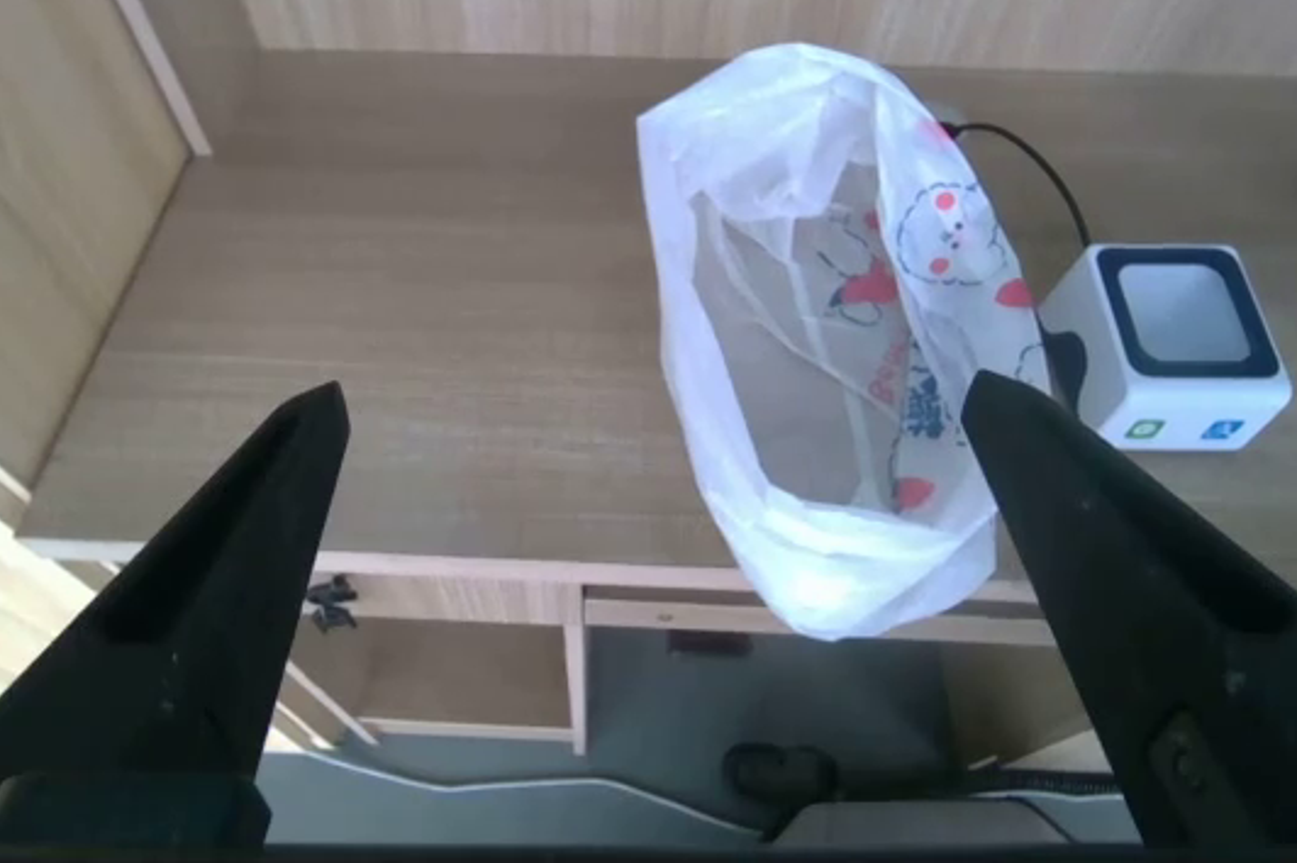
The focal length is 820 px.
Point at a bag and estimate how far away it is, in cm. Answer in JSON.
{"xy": [847, 298], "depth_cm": 54.5}
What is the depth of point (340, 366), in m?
0.52
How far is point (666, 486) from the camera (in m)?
0.47
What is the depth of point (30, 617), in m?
0.62
